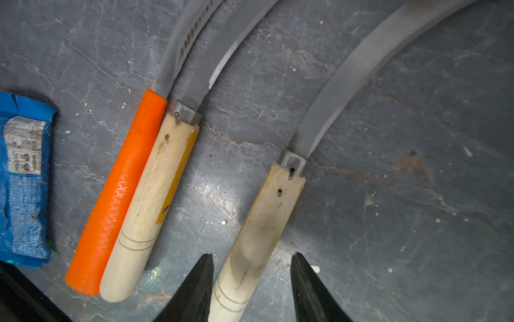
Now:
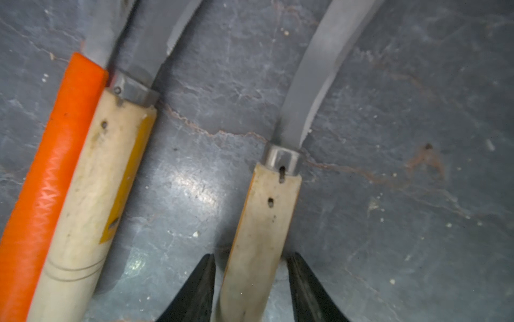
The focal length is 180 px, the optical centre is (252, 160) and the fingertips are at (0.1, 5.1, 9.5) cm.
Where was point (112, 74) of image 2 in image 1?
[169, 102]
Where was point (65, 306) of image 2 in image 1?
[129, 270]
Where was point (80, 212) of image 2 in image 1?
[146, 199]
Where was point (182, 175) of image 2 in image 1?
[215, 175]
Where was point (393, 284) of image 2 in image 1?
[391, 272]
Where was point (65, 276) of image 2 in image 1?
[132, 246]
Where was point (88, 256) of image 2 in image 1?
[147, 232]
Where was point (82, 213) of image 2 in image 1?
[147, 199]
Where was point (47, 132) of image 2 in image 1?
[126, 142]
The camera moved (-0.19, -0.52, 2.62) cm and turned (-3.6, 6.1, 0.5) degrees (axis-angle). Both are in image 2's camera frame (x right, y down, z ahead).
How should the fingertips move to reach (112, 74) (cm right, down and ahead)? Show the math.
Same point in image 1: (169, 102)
Lens distortion: small
Without the rotation = (169, 102) rotated by (3.6, -6.1, -0.5) degrees = (142, 86)
Disparity in x = 142 − 112 = 30 px
Pixels from centre = 142 − 252 = -110 px
Depth = (focal length × move right − pixels from centre × move ahead) ÷ disparity = (180 × (-0.19) − (-110) × 2.62) ÷ 30 = (-34.2 − (-288.2)) ÷ 30 = 254 ÷ 30 = 8.5 cm
Right of the camera ≈ -6.6 cm
Down from the camera ≈ -3.8 cm
Offset = (right, down, depth) − fingertips = (-6.6, -3.8, 8.5) − (0.1, 5.1, 9.5) = (-6.7, -8.9, -1.0) cm
Between the fingers? no
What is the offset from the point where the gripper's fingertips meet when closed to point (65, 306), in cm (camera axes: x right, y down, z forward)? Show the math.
Same point in image 1: (129, 270)
Lens distortion: small
Without the rotation = (129, 270) rotated by (3.6, -6.1, -0.5) degrees = (105, 264)
Disparity in y = 264 − 306 = -42 px
Pixels from centre = 264 − 160 = 104 px
Depth = (focal length × move down − pixels from centre × move ahead) ÷ disparity = (180 × (-0.52) − 104 × 2.62) ÷ (-42) = (-93.6 − 272.48) ÷ (-42) = -366.08 ÷ (-42) = 8.7 cm
Right of the camera ≈ -9.1 cm
Down from the camera ≈ 6.6 cm
Offset = (right, down, depth) − fingertips = (-9.1, 6.6, 8.7) − (0.1, 5.1, 9.5) = (-9.2, 1.5, -0.8) cm
Between the fingers? no
